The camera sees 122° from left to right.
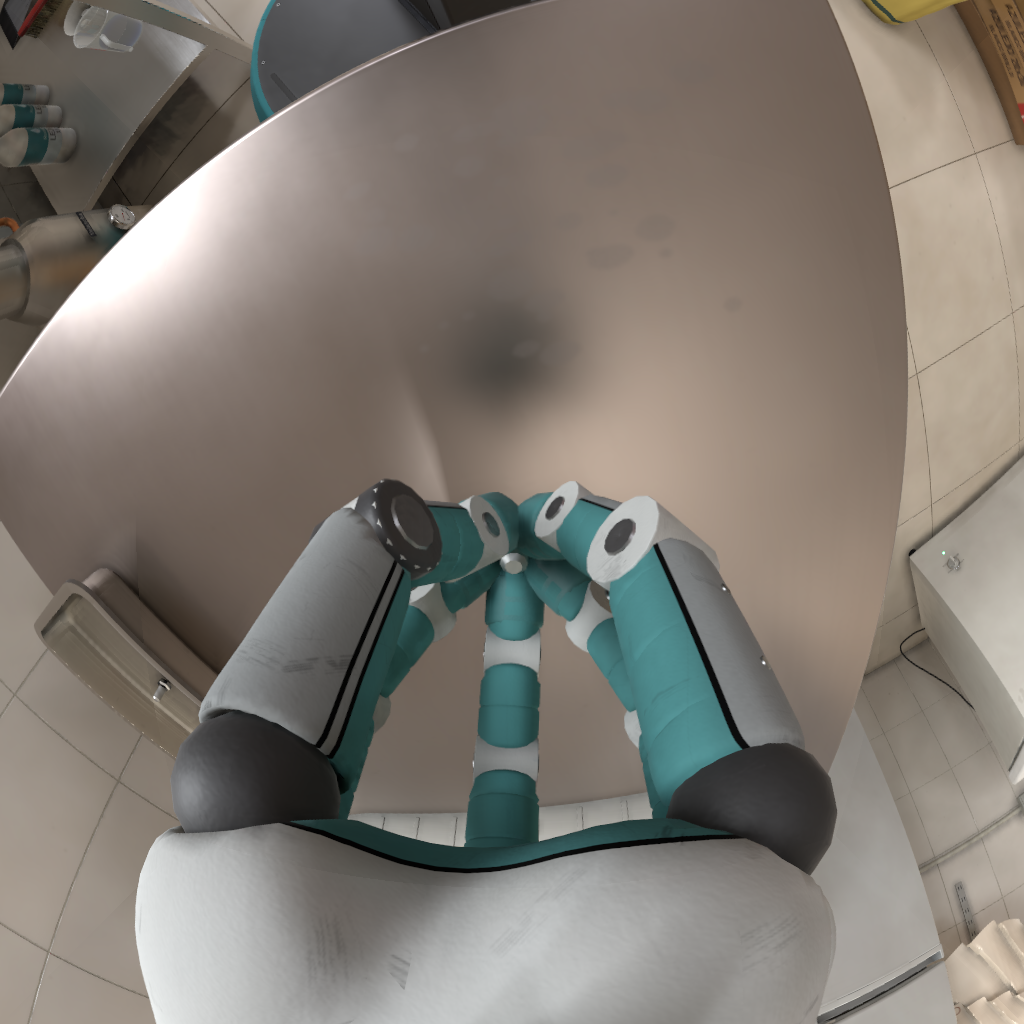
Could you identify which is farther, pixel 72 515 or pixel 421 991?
pixel 72 515

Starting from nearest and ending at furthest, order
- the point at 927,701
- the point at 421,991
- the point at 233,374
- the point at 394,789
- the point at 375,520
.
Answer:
the point at 421,991 → the point at 375,520 → the point at 233,374 → the point at 394,789 → the point at 927,701

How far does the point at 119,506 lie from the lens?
24.3 centimetres

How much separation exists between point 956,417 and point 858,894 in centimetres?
135.5

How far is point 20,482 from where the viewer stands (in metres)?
0.24

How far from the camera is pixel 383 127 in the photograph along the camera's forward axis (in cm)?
14.1

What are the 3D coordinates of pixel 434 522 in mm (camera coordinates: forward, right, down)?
(88, -14, 2)

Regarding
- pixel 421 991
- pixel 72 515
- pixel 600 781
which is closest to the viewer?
pixel 421 991

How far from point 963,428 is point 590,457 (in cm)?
161.7

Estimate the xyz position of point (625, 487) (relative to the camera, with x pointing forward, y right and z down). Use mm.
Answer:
(225, 54, -12)

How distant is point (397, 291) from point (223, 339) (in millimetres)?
91

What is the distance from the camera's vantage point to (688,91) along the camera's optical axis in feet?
0.42

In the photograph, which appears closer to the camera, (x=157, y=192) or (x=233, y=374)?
(x=233, y=374)

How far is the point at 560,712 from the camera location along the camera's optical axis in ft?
1.07

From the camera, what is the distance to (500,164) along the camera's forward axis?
15.0 centimetres

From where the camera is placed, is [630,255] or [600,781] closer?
[630,255]

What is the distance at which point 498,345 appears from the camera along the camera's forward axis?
0.626 feet

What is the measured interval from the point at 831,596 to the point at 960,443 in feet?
4.85

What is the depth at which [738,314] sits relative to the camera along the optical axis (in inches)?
6.97

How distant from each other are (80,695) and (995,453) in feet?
7.94

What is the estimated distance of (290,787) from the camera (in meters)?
0.04

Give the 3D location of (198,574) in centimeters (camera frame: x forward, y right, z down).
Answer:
(27.0, -20.9, 4.2)
